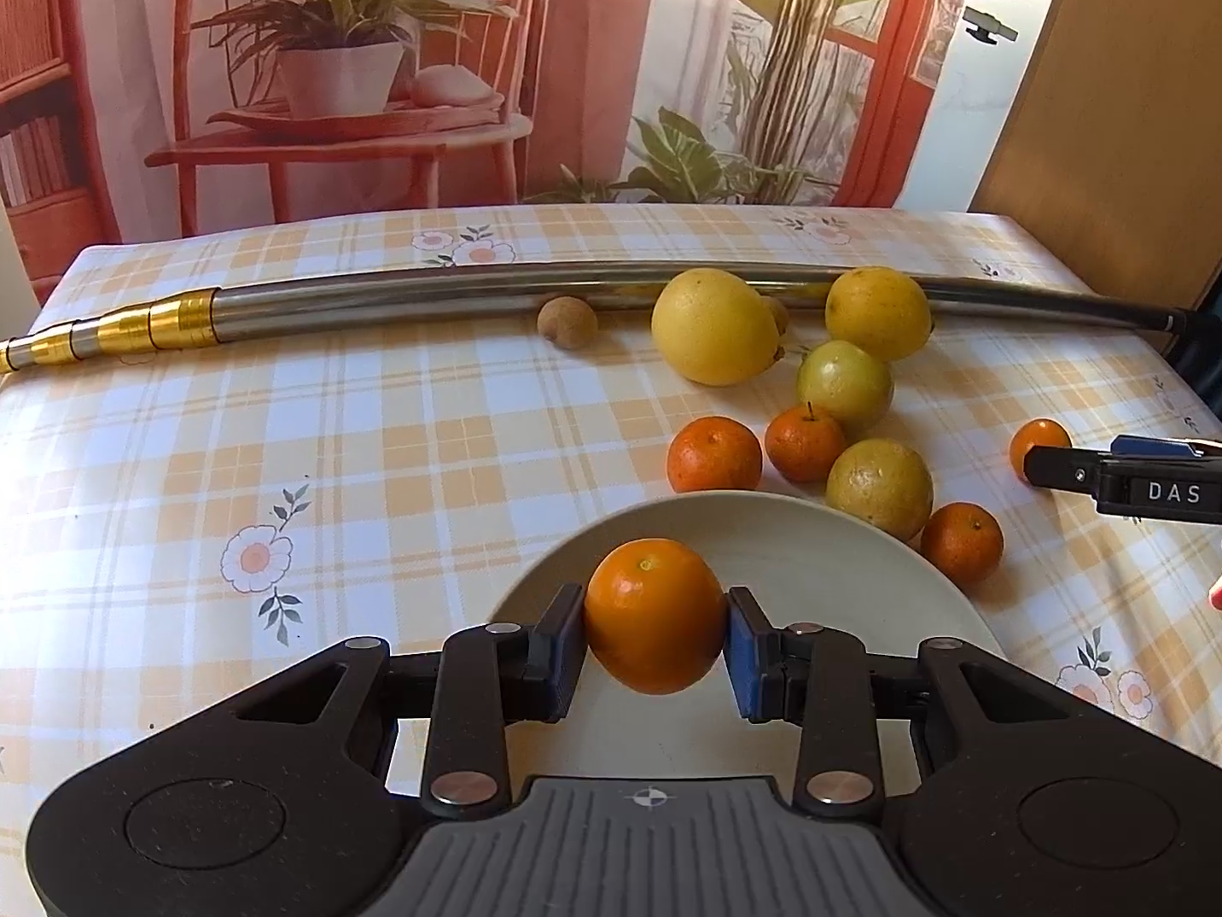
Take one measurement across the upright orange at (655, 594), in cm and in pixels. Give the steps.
Real span ≈ 3.5 cm
Edges: (655, 538), (655, 695)
Apparent span = 695 - 538 = 157 px
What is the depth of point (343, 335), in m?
0.303
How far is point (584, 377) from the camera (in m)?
0.311
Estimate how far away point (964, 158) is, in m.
1.052
